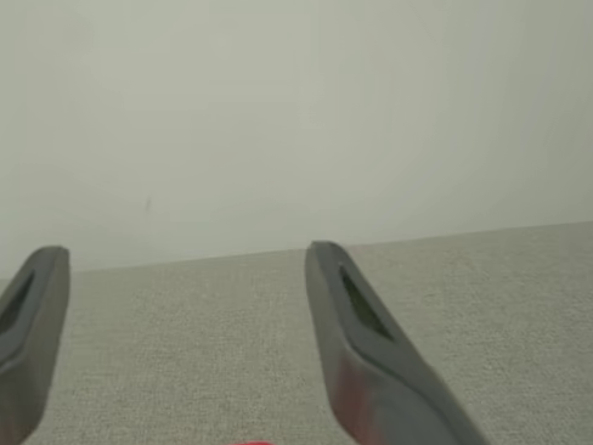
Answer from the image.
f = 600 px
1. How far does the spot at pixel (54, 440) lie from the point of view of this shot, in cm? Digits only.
29.5
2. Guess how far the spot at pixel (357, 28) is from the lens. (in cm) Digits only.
58.1
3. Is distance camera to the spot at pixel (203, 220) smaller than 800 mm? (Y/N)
Y
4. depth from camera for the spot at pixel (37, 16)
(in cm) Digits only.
55.6
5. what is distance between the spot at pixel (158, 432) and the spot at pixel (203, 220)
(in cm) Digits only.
36.8
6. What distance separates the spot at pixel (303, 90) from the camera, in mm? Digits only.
600
